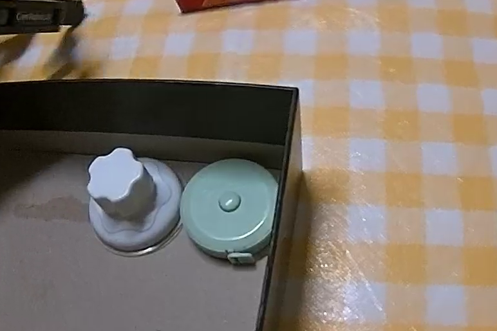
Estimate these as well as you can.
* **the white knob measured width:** 1.1 inches.
